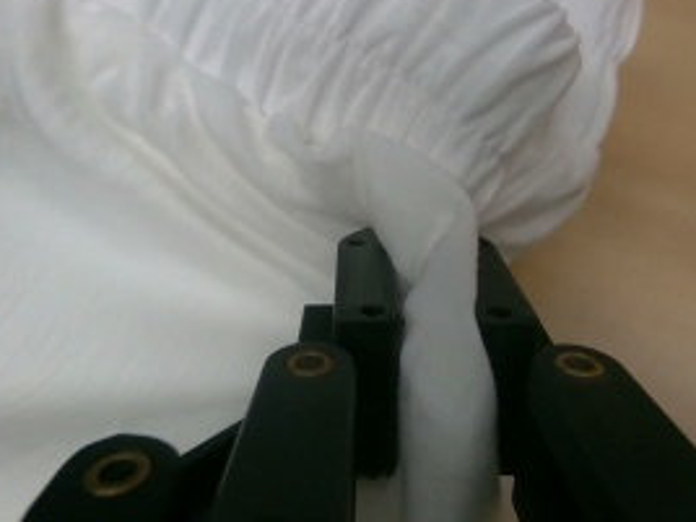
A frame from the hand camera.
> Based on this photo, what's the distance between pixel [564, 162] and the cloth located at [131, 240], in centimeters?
approximately 9.3 cm
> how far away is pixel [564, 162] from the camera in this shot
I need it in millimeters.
approximately 114 mm
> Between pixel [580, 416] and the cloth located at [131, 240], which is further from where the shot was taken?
the cloth located at [131, 240]
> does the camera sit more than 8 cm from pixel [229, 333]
yes
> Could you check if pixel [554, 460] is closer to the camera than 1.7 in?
no
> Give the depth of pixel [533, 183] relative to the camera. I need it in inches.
approximately 4.3 in
